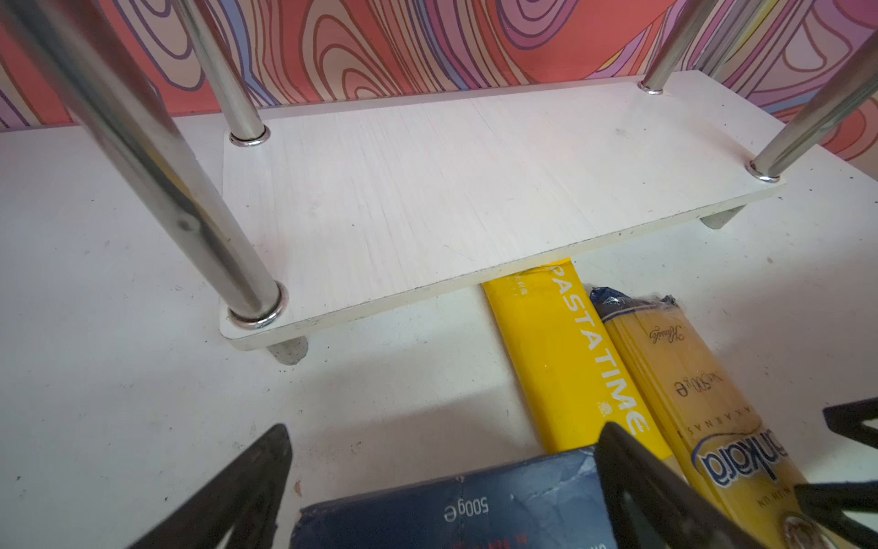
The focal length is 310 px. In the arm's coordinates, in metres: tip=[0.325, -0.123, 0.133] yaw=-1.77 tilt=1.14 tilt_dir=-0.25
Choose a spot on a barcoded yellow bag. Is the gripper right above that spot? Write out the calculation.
Barcoded yellow bag: pixel (577, 385)
Where the gripper would land: (417, 486)
Offset right in the image ≈ 0.103 m
Offset up in the image ≈ 0.049 m
Image right, in the arm's axes = (cos(yaw), sin(yaw)) = (cos(-1.77), sin(-1.77)) = (-0.198, -0.980)
Image up, in the arm's axes = (-sin(yaw), cos(yaw)) = (0.980, -0.198)
Move = offset right × image right + offset up × image up = 0.103 × (-0.198, -0.980) + 0.049 × (0.980, -0.198) = (0.028, -0.111) m
Target = tip + move = (0.325, -0.123) + (0.028, -0.111) = (0.353, -0.234) m
Length of the move = √(0.028² + (-0.111)²) = 0.114 m
Lined up (within 0.02 m)? 0.114 ≥ 0.02, so no
